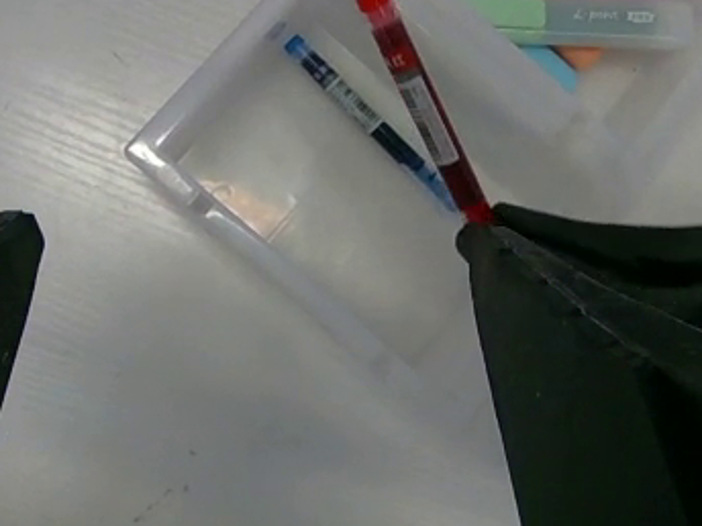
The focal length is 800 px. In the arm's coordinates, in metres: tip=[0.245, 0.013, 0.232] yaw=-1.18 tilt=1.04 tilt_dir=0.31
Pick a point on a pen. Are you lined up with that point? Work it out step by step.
Pen: pixel (319, 70)
Going straight down, the gripper lands at: (207, 259)
Gap right in the picture ≈ 0.049 m
Gap up in the picture ≈ 0.087 m
Picture right, in the arm's axes = (cos(yaw), sin(yaw)) = (cos(-1.18), sin(-1.18)) = (0.381, -0.925)
Picture up, in the arm's axes = (-sin(yaw), cos(yaw)) = (0.925, 0.381)
Move = gap right · picture right + gap up · picture up = 0.049 · (0.381, -0.925) + 0.087 · (0.925, 0.381) = (0.099, -0.012) m
Target = tip + move = (0.245, 0.013) + (0.099, -0.012) = (0.344, 0.001) m
Distance to move = √(0.099² + (-0.012)²) = 0.100 m
Lined up (within 0.02 m)? 0.100 ≥ 0.02, so no
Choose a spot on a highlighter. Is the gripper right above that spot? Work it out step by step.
Highlighter: pixel (615, 23)
Going straight down, the gripper lands at: (207, 259)
Gap right in the picture ≈ 0.180 m
Gap up in the picture ≈ 0.106 m
Picture right, in the arm's axes = (cos(yaw), sin(yaw)) = (cos(-1.18), sin(-1.18)) = (0.381, -0.925)
Picture up, in the arm's axes = (-sin(yaw), cos(yaw)) = (0.925, 0.381)
Move = gap right · picture right + gap up · picture up = 0.180 · (0.381, -0.925) + 0.106 · (0.925, 0.381) = (0.167, -0.126) m
Target = tip + move = (0.245, 0.013) + (0.167, -0.126) = (0.412, -0.113) m
Distance to move = √(0.167² + (-0.126)²) = 0.209 m
Lined up (within 0.02 m)? 0.209 ≥ 0.02, so no
